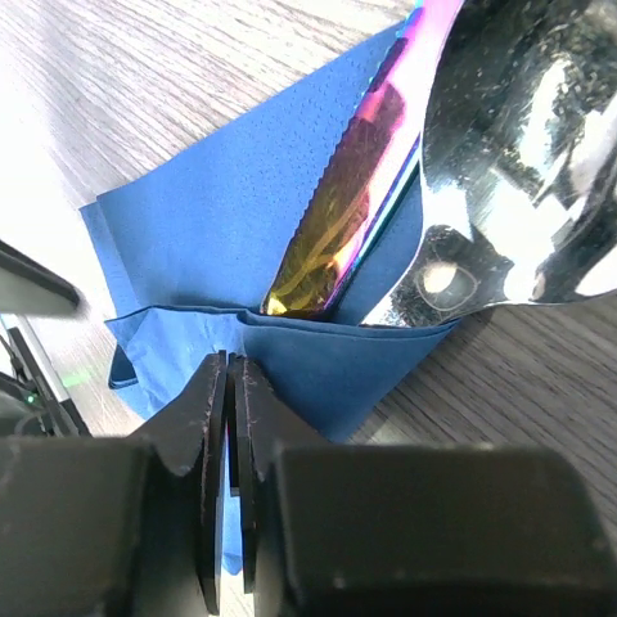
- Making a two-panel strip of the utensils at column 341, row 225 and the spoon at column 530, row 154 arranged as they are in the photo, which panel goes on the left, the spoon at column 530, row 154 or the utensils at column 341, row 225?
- the utensils
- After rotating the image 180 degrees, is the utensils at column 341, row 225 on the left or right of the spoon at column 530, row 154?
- right
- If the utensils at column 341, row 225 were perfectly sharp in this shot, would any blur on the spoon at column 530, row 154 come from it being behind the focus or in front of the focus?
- in front of the focus
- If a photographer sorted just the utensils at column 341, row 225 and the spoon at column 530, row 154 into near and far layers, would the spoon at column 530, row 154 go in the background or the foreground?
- the foreground
